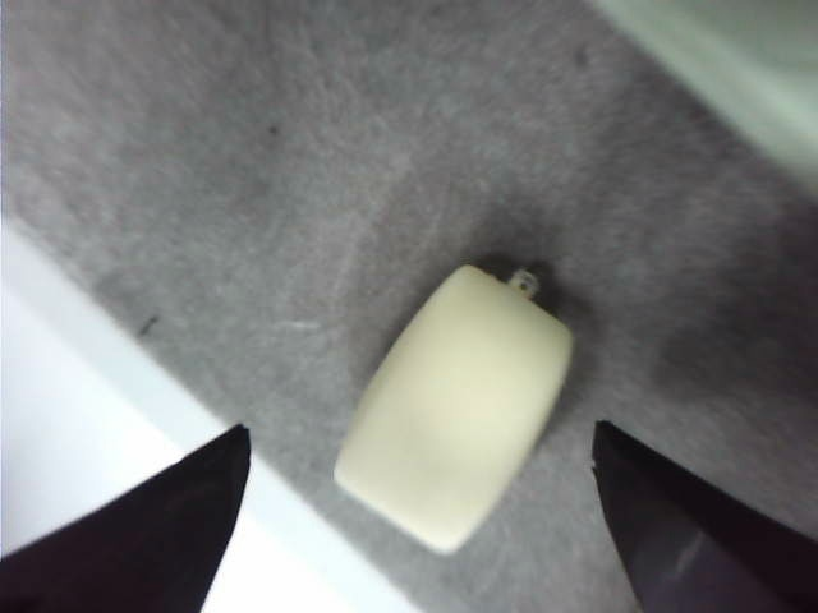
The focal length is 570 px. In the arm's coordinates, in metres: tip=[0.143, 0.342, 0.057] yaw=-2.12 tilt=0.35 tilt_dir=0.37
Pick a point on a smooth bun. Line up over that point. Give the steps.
Smooth bun: pixel (454, 406)
Going straight down, the gripper lands at: (423, 442)
Gap right in the picture ≈ 0.007 m
Gap up in the picture ≈ 0.010 m
Picture right, in the arm's axes = (cos(yaw), sin(yaw)) = (cos(-2.12), sin(-2.12)) = (-0.522, -0.853)
Picture up, in the arm's axes = (-sin(yaw), cos(yaw)) = (0.853, -0.522)
Move = gap right × picture right + gap up × picture up = 0.007 × (-0.522, -0.853) + 0.010 × (0.853, -0.522) = (0.005, -0.011) m
New position = tip + move = (0.143, 0.342) + (0.005, -0.011) = (0.148, 0.331) m
Length of the move = √(0.005² + (-0.011)²) = 0.012 m
Lined up before moving (within 0.02 m)? 0.012 < 0.02, so yes
